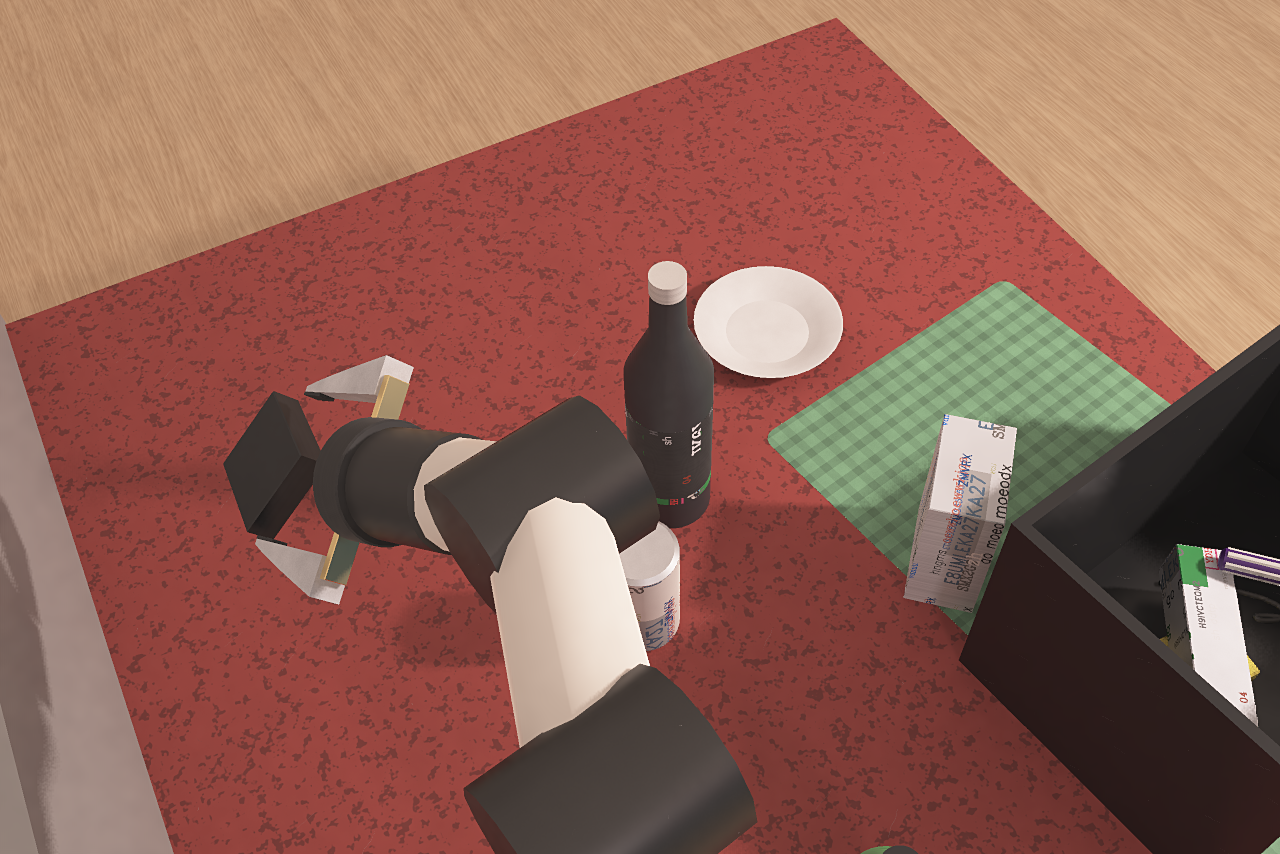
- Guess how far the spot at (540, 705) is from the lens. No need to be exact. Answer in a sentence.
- In camera coordinates, the spot at (540, 705) has a depth of 54 centimeters.
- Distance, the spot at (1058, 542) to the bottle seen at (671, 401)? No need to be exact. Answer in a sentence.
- The actual distance between the spot at (1058, 542) and the bottle seen at (671, 401) is close to 33 centimeters.
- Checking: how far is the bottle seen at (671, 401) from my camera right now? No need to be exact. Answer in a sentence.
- The image puts the bottle seen at (671, 401) at a depth of 104 centimeters.
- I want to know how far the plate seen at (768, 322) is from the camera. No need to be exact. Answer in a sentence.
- The plate seen at (768, 322) appears at a camera distance of 133 centimeters.
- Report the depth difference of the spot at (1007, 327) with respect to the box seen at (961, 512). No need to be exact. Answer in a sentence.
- The spot at (1007, 327) is more remote from the camera than the box seen at (961, 512) by 31 centimeters.
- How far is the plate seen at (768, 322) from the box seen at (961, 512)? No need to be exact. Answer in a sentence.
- The distance of the plate seen at (768, 322) from the box seen at (961, 512) is about 38 centimeters.
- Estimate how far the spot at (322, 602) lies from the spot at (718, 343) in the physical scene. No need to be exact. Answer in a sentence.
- Between the spot at (718, 343) and the spot at (322, 602), the distance is 47 centimeters.
